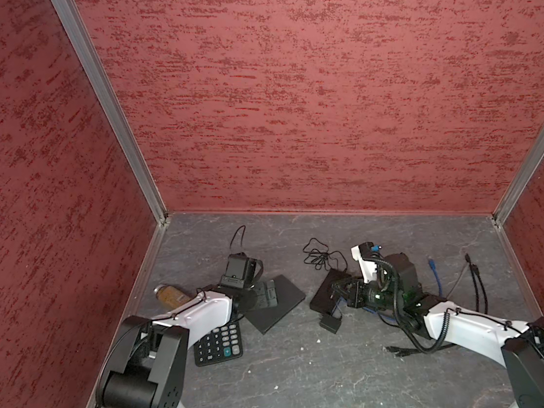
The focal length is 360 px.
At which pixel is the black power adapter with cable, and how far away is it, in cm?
(317, 251), 113.1 cm
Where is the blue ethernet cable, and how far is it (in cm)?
(430, 260), 111.4 cm
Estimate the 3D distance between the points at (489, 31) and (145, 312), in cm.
113.1
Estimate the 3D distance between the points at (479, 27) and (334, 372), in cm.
88.6
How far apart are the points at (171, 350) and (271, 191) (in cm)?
78.8
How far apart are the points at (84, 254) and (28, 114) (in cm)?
32.4
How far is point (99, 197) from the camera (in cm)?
92.9
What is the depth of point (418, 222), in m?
1.233
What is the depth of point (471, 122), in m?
1.006
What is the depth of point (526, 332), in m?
0.508
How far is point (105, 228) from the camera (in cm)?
94.7
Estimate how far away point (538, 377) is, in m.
0.462
